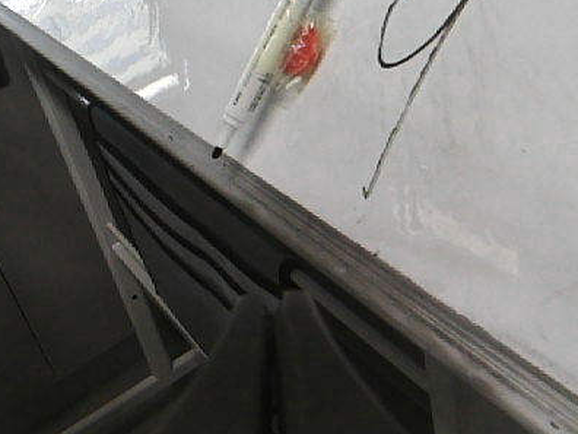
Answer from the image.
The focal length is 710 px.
Between pixel [151, 382] and pixel [231, 269], the one that lies farther from the camera is pixel [151, 382].
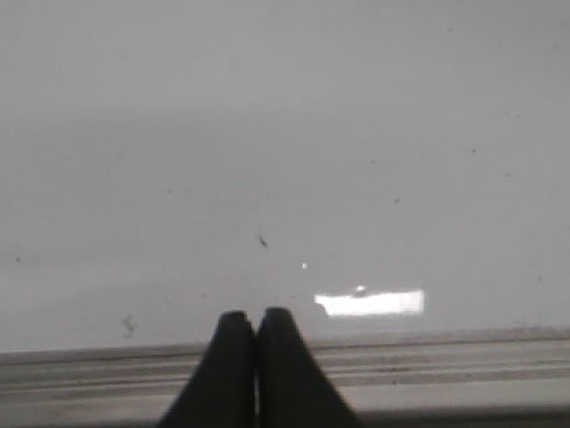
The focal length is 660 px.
Between pixel [346, 411] and pixel [148, 152], the one that lies farther from the camera is pixel [148, 152].
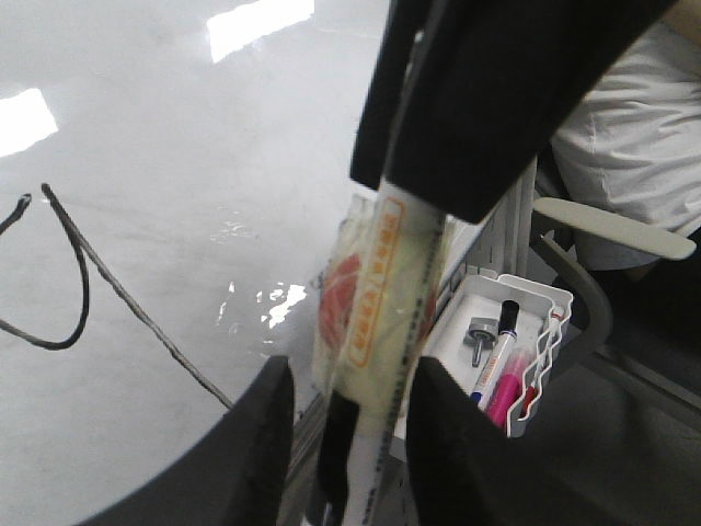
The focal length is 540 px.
Between pixel [365, 84] and pixel [294, 308], the one that lies farther from the camera is pixel [365, 84].
